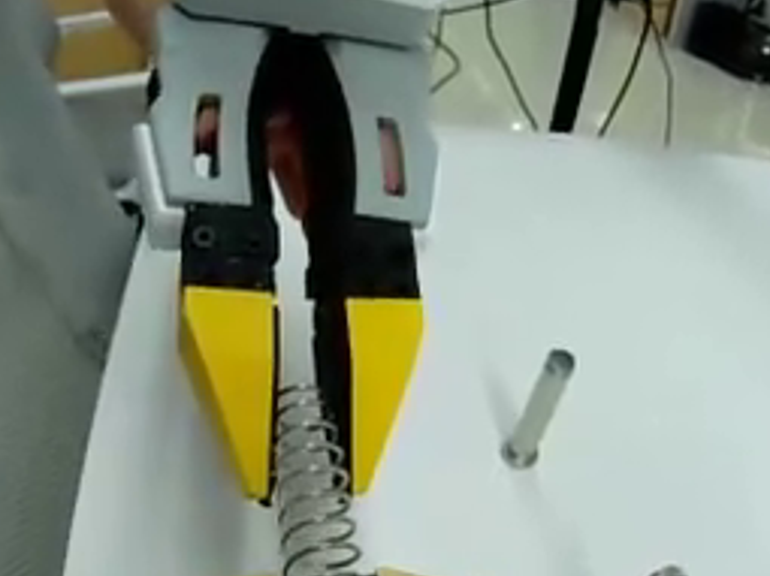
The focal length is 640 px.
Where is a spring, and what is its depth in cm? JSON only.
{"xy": [321, 553], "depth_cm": 12.6}
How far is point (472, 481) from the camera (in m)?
0.251
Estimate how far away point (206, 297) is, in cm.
14.5
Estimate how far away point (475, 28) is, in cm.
353.6
